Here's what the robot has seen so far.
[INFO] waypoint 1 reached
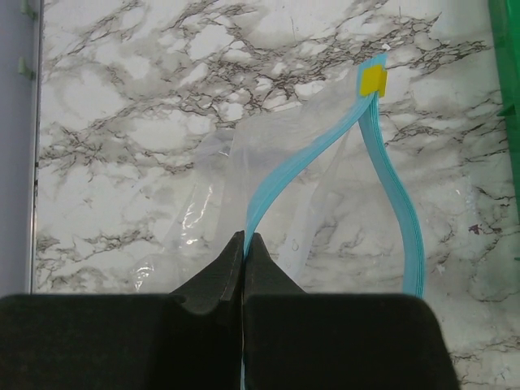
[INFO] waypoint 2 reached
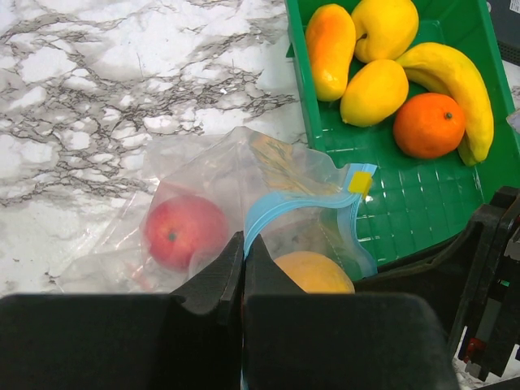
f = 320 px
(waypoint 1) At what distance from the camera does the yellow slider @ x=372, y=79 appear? 14.7 centimeters
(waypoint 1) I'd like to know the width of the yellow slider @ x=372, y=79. 1.2 centimeters
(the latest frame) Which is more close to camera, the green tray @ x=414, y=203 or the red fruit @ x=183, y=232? The red fruit
